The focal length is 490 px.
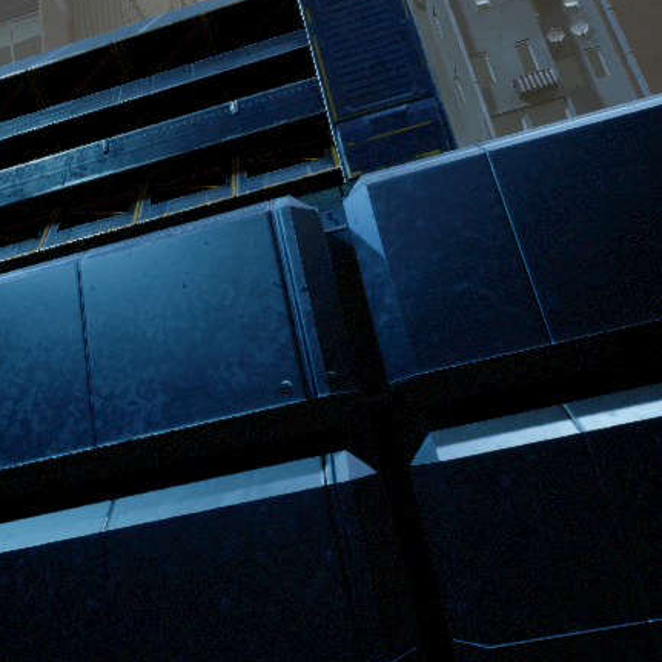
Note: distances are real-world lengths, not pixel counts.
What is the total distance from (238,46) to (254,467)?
7.04 feet

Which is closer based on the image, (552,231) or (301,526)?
(301,526)

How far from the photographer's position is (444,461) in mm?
1490

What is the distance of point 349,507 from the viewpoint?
149 cm

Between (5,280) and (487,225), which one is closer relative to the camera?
(487,225)

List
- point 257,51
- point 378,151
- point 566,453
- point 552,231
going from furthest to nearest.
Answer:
point 257,51
point 378,151
point 552,231
point 566,453

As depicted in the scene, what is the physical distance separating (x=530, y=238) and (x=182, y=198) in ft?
5.15

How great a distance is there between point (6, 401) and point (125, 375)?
0.45m

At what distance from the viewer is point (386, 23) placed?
234 cm

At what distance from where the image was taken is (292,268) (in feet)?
5.48

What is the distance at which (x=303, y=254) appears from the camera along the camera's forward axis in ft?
5.54

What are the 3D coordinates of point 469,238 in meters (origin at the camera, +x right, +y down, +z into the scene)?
(0.45, -0.30, 1.62)

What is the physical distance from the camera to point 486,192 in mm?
1650

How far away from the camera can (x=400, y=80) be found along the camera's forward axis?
2.27 m

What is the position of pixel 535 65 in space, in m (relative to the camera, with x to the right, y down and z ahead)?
(7.14, -9.34, 17.46)

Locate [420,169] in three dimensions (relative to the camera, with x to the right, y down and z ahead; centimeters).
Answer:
(30, -55, 169)

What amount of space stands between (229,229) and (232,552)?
3.49 feet

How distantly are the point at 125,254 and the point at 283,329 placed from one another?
667mm

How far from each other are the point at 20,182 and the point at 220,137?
106cm

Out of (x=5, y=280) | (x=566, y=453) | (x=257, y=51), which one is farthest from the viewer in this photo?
(x=257, y=51)

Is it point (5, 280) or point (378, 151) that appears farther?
point (378, 151)

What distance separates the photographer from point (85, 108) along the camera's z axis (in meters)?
2.48

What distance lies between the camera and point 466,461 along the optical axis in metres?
1.48
